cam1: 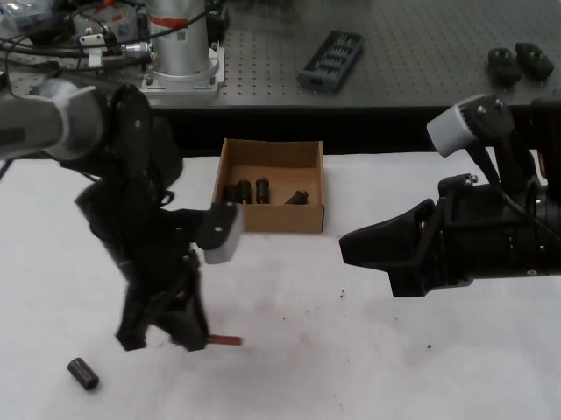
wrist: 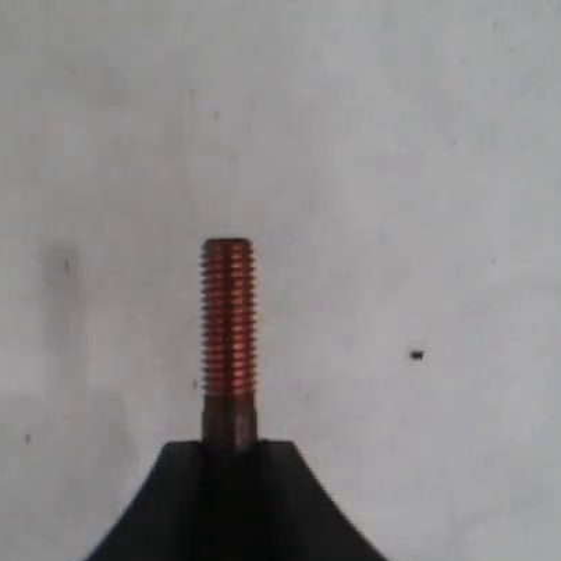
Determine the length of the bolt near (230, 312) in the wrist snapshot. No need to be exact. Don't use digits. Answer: Three centimetres.
